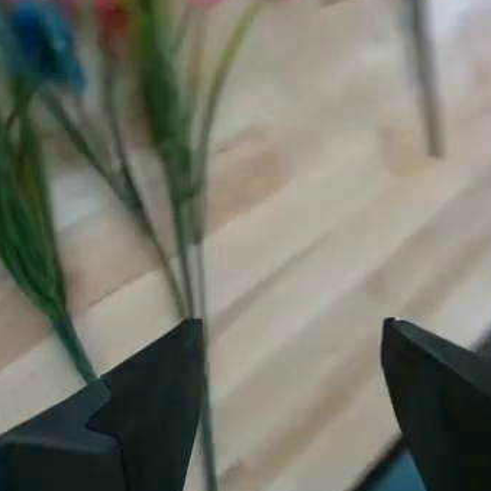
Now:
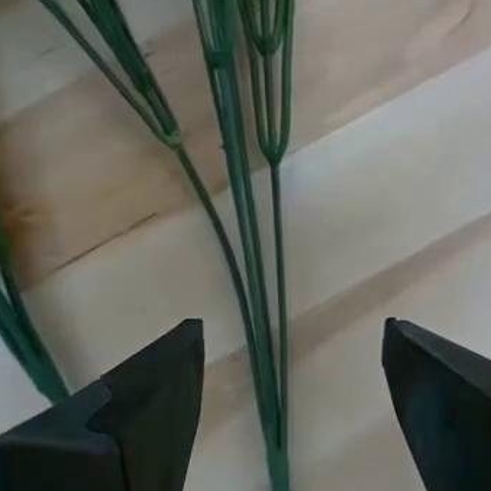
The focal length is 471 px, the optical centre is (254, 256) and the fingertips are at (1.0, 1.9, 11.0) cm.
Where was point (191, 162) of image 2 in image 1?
[158, 245]
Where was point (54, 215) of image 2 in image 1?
[85, 277]
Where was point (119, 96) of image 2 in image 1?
[126, 213]
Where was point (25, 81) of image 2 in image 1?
[74, 207]
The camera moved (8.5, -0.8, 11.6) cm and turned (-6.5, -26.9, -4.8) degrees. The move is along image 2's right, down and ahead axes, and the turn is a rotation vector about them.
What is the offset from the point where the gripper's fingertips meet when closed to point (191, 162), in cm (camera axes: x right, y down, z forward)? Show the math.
In image 1: (158, 245)
Lens distortion: small
Corrected for the turn = (158, 245) rotated by (6.5, 26.9, 4.8) degrees = (387, 191)
Disparity in x = 387 - 191 = 196 px
Pixels from centre = 387 - 254 = 133 px
Depth = (focal length × move right - pixels from centre × move ahead) / disparity = (471 × 8.5 - 133 × 11.6) / 196 = (4003.5 - 1542.8) / 196 = 2460.7 / 196 = 12.6 cm
Right of the camera = (x - centre x) × depth / focal length = (191 - 254) × 12.6 / 471 = -1.7 cm
Down from the camera = (y - centre y) × depth / focal length = (162 - 256) × 12.6 / 471 = -2.5 cm
Offset = (right, down, depth) - fingertips = (-1.7, -2.5, 12.6) - (1.0, 1.9, 11.0) = (-2.7, -4.4, 1.6) cm
Between the fingers? no
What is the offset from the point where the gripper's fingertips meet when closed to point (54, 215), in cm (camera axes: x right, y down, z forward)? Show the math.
In image 1: (85, 277)
Lens distortion: small
Corrected for the turn = (85, 277) rotated by (6.5, 26.9, 4.8) degrees = (314, 218)
Disparity in x = 314 - 54 = 260 px
Pixels from centre = 314 - 254 = 60 px
Depth = (focal length × move right - pixels from centre × move ahead) / disparity = (471 × 8.5 - 60 × 11.6) / 260 = (4003.5 - 696) / 260 = 3307.5 / 260 = 12.7 cm
Right of the camera = (x - centre x) × depth / focal length = (54 - 254) × 12.7 / 471 = -5.4 cm
Down from the camera = (y - centre y) × depth / focal length = (215 - 256) × 12.7 / 471 = -1.1 cm
Offset = (right, down, depth) - fingertips = (-5.4, -1.1, 12.7) - (1.0, 1.9, 11.0) = (-6.4, -3.0, 1.7) cm
Between the fingers? no
